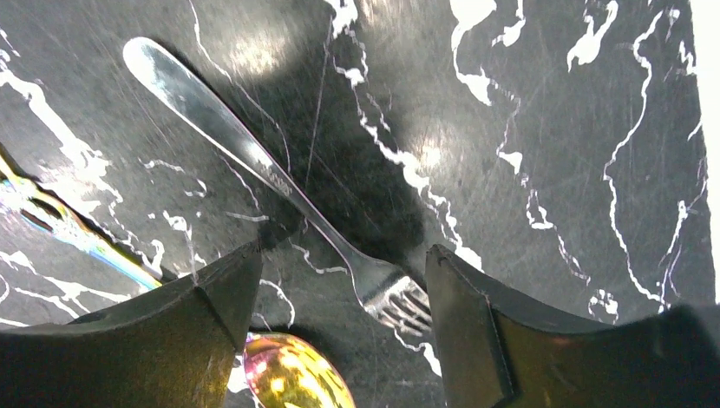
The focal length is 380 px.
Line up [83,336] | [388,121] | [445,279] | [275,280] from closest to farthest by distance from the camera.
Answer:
[83,336], [445,279], [388,121], [275,280]

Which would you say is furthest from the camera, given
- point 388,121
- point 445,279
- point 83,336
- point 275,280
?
point 275,280

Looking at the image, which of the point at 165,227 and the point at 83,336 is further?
the point at 165,227

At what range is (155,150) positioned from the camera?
135mm

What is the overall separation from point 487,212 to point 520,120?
0.039m

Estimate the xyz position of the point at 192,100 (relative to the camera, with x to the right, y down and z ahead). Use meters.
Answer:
(-0.057, -0.035, 0.128)

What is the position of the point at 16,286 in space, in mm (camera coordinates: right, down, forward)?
(-140, 33, 151)

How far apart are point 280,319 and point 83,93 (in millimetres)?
116

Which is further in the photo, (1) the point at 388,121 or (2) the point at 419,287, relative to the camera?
(2) the point at 419,287

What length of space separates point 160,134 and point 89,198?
3.9 cm

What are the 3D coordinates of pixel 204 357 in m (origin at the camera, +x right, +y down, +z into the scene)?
(-0.039, 0.038, 0.093)

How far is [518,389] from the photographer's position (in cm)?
6.5

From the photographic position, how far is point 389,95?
13.5 cm

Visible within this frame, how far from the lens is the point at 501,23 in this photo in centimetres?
12.9

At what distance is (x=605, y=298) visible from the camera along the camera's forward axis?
18.7 centimetres

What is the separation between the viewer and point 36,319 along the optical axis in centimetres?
15.9

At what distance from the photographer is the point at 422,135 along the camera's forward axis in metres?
0.142

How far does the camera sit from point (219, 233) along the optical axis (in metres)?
0.151

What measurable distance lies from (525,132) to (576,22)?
0.133 feet

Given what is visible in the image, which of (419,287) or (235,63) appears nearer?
(235,63)

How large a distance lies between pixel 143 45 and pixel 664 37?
181 mm

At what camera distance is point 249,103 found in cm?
13.1

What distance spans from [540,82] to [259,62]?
10.1 cm
